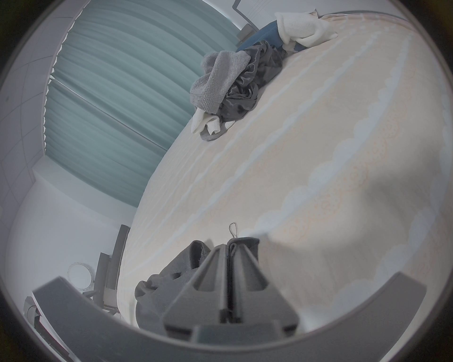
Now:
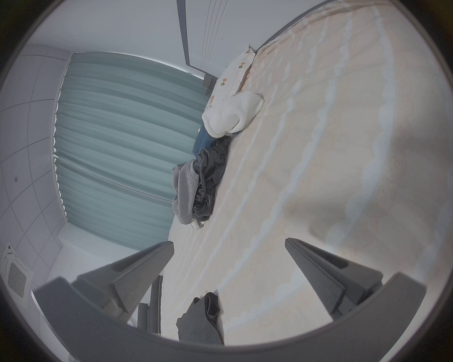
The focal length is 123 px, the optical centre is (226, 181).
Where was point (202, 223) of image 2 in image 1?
[226, 126]
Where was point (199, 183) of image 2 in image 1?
[248, 64]
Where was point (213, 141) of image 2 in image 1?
[273, 43]
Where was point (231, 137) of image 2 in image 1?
[289, 53]
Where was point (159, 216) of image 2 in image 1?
[142, 162]
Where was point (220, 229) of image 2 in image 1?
[283, 109]
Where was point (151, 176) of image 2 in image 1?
[147, 114]
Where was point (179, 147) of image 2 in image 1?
[188, 89]
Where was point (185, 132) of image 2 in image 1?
[201, 75]
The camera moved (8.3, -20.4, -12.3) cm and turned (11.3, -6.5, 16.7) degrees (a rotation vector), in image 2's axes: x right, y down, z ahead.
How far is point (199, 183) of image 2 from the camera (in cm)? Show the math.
Same point in image 1: (248, 64)
Lens distortion: too large to triangulate
Depth by eye ≈ 35.1 cm
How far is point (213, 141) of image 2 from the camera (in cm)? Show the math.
Same point in image 1: (273, 43)
Lens distortion: too large to triangulate
Depth by eye ≈ 36.8 cm
